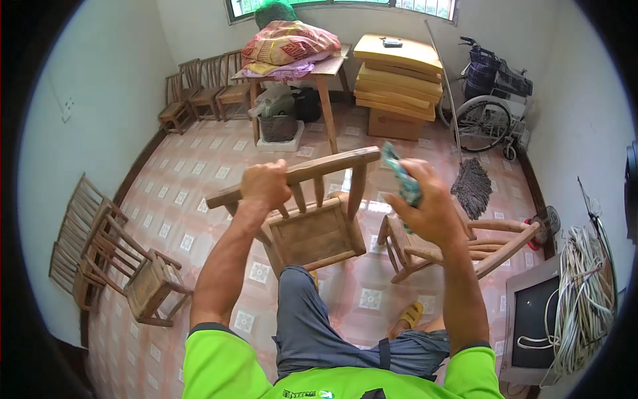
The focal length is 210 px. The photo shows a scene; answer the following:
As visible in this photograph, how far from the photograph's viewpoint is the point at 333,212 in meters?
0.781

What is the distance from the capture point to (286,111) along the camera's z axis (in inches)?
54.33

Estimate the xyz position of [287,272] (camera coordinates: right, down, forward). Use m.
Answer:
(-0.123, 0.226, 0.552)

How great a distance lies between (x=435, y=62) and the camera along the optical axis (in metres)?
0.885

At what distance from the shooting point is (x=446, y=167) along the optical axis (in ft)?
4.849

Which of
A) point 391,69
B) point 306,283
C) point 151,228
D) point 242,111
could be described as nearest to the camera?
point 306,283

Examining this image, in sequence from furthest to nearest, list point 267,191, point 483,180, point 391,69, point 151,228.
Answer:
point 483,180
point 151,228
point 391,69
point 267,191

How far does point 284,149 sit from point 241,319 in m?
1.168

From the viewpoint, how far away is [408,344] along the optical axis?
441 millimetres

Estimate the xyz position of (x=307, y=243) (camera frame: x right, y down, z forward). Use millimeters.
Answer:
(-91, 192, 780)

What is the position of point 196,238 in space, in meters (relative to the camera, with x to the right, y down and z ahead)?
(-0.877, 0.293, 1.110)

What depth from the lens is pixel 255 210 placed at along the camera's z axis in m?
0.358

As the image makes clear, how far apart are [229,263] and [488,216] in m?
1.578

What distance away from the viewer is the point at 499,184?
1.335m

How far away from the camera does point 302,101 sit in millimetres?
1552

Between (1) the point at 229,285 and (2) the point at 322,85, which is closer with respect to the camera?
(1) the point at 229,285

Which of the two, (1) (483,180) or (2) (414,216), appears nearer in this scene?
(2) (414,216)

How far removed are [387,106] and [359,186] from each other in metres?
0.889

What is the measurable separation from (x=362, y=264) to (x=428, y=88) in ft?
3.550

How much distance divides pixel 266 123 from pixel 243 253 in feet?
4.033

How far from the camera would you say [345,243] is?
0.788 metres

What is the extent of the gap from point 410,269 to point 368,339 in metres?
0.418

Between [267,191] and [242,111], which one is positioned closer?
[267,191]
